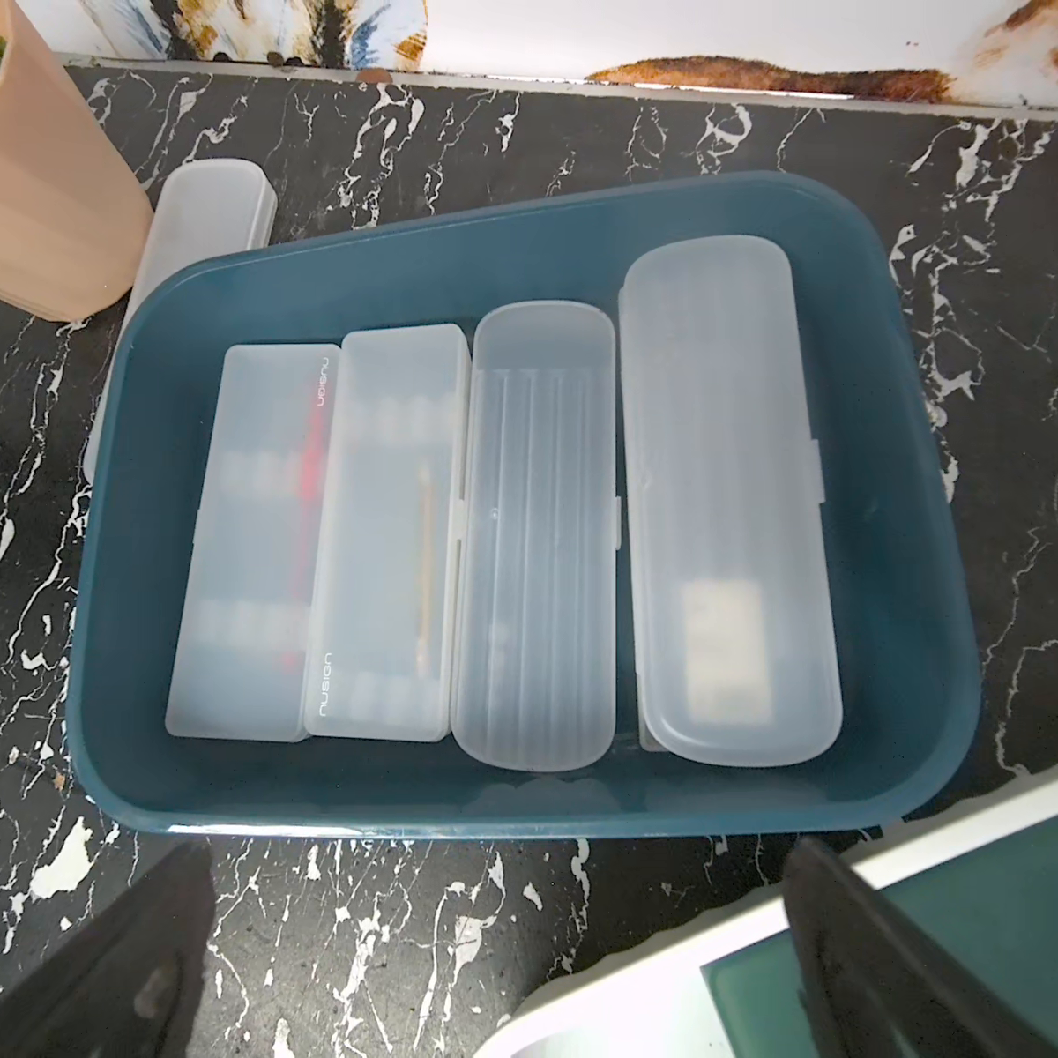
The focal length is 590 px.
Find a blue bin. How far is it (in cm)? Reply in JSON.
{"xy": [440, 270], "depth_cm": 29.6}
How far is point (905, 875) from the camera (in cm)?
19.5
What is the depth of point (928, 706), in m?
0.206
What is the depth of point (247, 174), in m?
0.378
